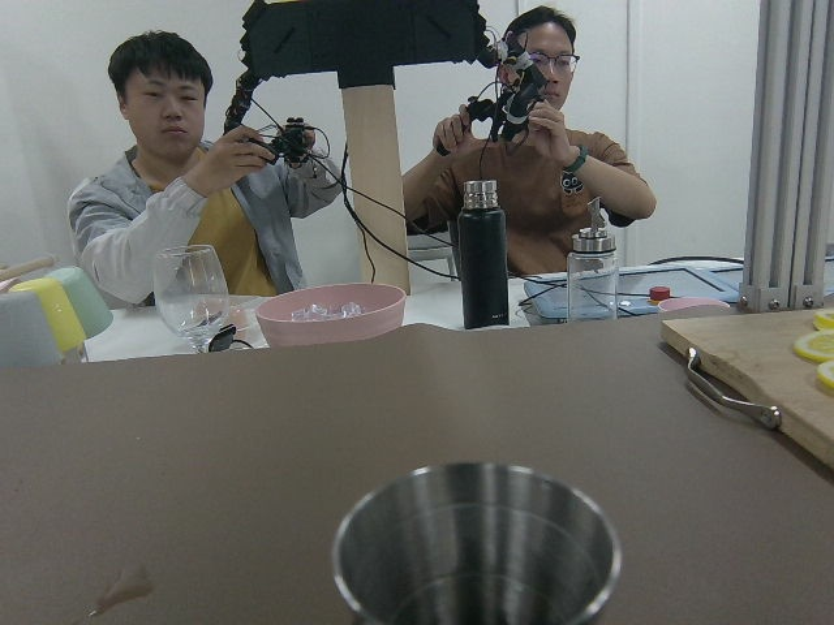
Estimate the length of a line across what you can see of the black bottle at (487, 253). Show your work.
Physical span ≈ 7.0 cm
Edges: (460, 255), (506, 253)
Span in the image = sqrt((506 - 460)^2 + (255 - 253)^2) = 46 px
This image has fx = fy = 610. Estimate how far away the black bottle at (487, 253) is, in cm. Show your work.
Distance = focal length * physical span / span in the image = 610 * 7.0 / 46 = 92.8 cm
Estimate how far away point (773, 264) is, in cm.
56.1
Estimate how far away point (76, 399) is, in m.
0.502
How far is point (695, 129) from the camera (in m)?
2.427
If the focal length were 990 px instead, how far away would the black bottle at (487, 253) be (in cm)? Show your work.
Distance = focal length * physical span / span in the image = 990 * 7.0 / 46 = 150.7 cm
